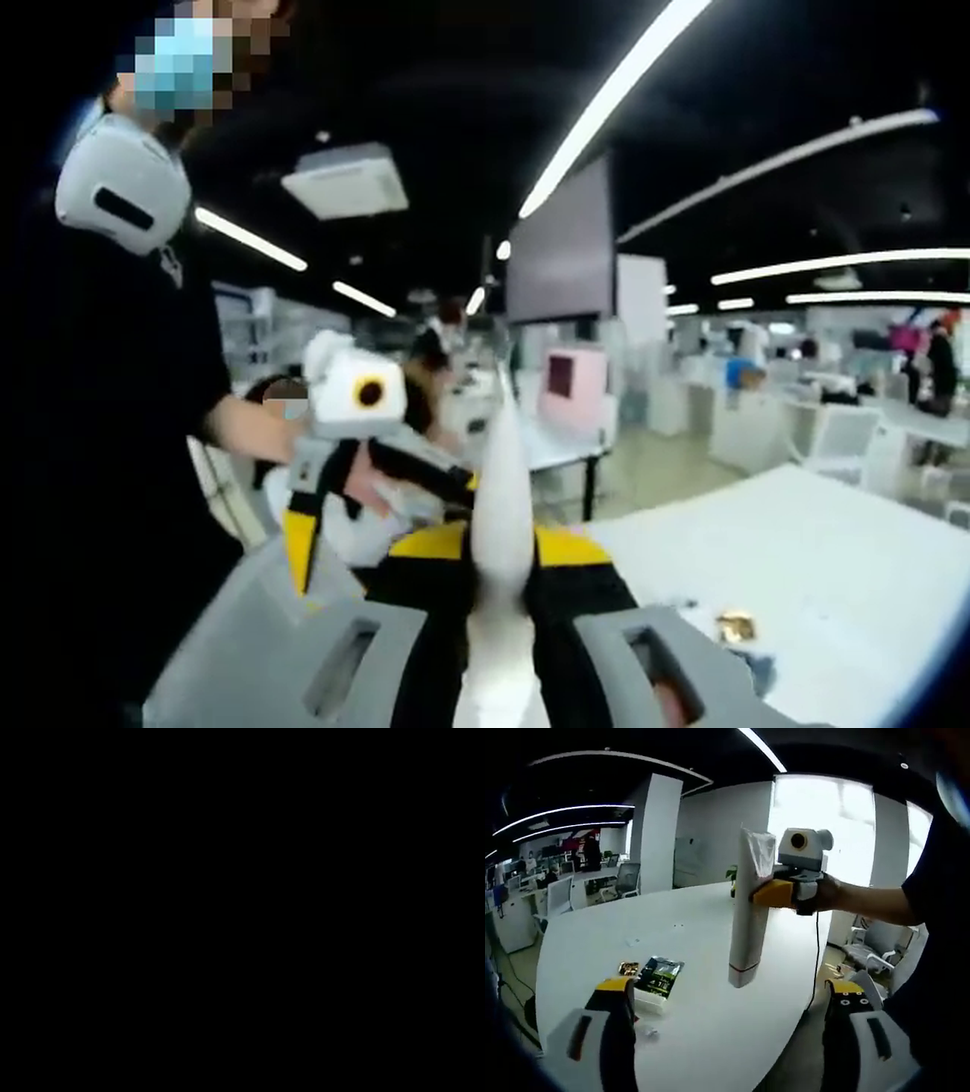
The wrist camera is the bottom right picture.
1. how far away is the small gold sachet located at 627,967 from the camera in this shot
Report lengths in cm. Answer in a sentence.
The small gold sachet located at 627,967 is at a depth of 39.4 cm.
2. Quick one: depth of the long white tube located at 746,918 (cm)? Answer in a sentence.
Relative to the camera, the long white tube located at 746,918 sits at a depth of 15.6 cm.
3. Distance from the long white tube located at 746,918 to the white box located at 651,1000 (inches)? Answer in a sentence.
The straight-line distance between the white box located at 651,1000 and the long white tube located at 746,918 is 11.8 in.
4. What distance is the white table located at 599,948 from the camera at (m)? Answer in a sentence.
In this image, the depth of the white table located at 599,948 is roughly 0.437 m.
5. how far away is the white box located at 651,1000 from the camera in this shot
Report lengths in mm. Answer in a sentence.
In camera coordinates, the white box located at 651,1000 has a depth of 282 mm.
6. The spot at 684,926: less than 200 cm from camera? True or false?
True
